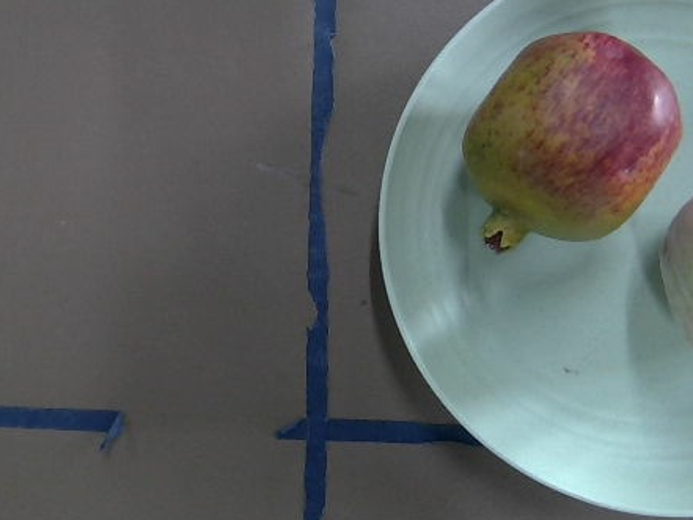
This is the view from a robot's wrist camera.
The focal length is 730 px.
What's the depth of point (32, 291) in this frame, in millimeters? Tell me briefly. Point (32, 291) sits 339 mm from the camera.
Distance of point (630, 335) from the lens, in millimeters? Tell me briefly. The camera sees point (630, 335) at a depth of 315 mm.
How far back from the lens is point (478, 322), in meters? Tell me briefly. Looking through the camera, point (478, 322) is about 0.315 m away.
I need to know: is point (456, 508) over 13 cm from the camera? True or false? true
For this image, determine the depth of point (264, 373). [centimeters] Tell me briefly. Measured from the camera, point (264, 373) is 33.2 cm away.
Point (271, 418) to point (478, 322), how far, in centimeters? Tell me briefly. Going straight from point (271, 418) to point (478, 322) covers 10.3 cm.
